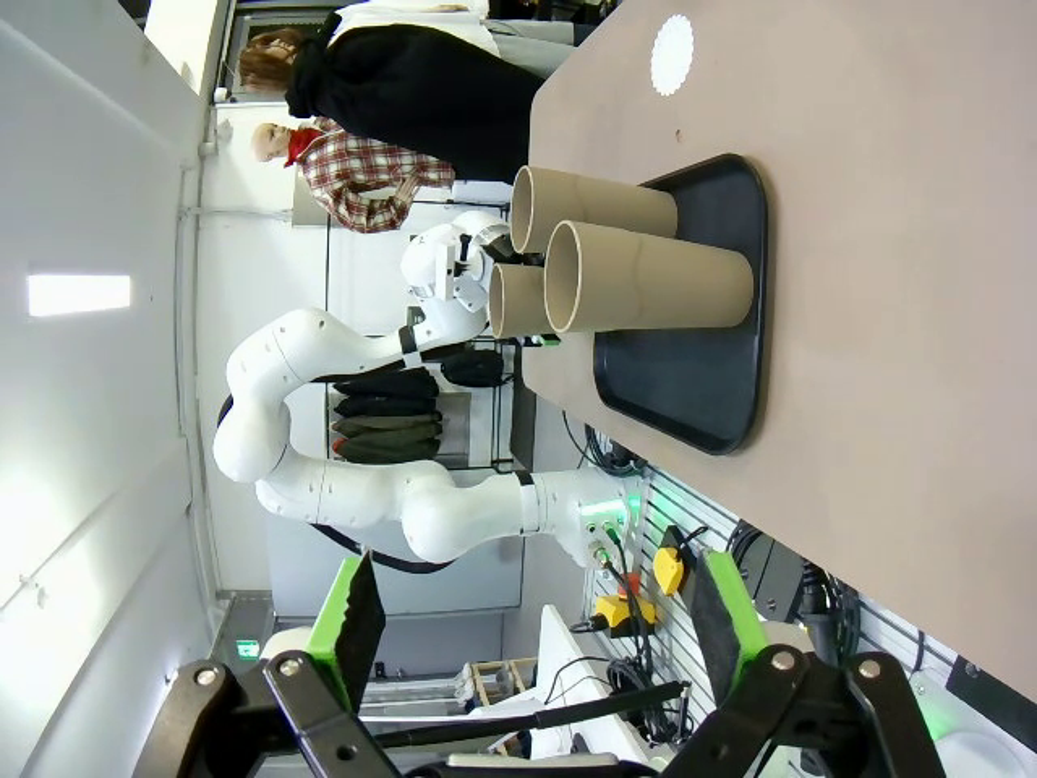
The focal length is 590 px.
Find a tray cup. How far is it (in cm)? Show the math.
Location: (516, 284)
Opposite edges: (515, 266), (521, 333)
Apparent size = sqrt((521 - 515)**2 + (333 - 266)**2) = 67 px
Real size ~ 7.8 cm
Distance = focal length * real size / apparent size = 590 * 7.8 / 67 = 68.7 cm
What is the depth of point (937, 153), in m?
0.260
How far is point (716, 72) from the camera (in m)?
0.473
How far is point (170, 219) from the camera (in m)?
3.405
